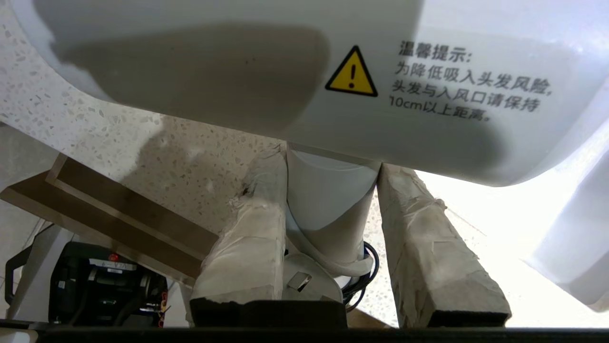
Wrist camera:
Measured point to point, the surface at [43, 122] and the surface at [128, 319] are 83.8 centimetres apart.
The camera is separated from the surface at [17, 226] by 98.3 centimetres.
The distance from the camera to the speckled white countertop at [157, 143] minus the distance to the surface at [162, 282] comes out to -66.3 centimetres.
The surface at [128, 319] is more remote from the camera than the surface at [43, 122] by 64.1 centimetres.
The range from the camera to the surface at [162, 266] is 67.0 centimetres.
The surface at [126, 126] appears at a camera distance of 24.4 centimetres.
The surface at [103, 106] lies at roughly 23.7 centimetres from the camera.
